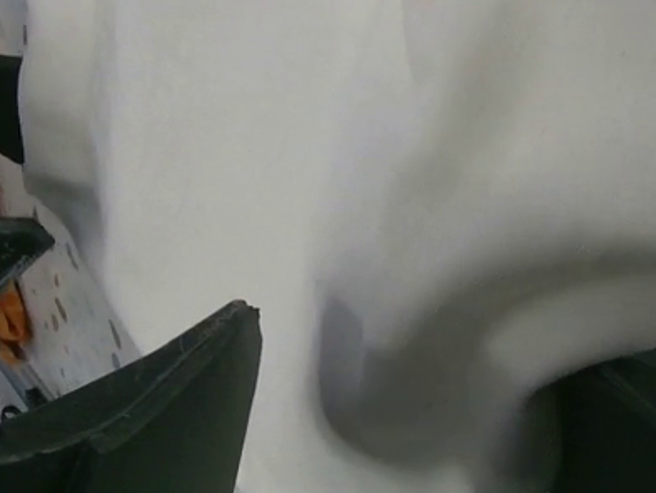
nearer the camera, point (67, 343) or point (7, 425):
Point (7, 425)
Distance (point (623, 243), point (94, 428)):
8.2 centimetres
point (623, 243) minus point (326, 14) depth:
-5.9 centimetres
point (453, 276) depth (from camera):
12.3 centimetres
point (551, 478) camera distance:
12.3 centimetres
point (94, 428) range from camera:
8.1 centimetres
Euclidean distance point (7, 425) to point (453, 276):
7.6 centimetres
